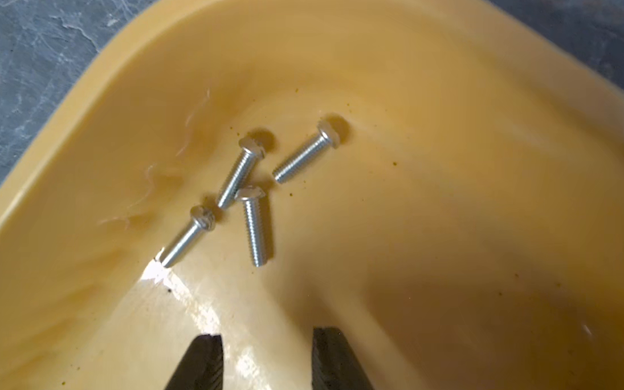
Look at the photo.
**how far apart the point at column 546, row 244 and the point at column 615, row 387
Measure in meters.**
0.038

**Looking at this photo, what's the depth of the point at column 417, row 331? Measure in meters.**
0.126

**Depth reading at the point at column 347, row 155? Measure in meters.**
0.124

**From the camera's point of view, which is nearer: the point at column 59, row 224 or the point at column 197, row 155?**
point at column 59, row 224

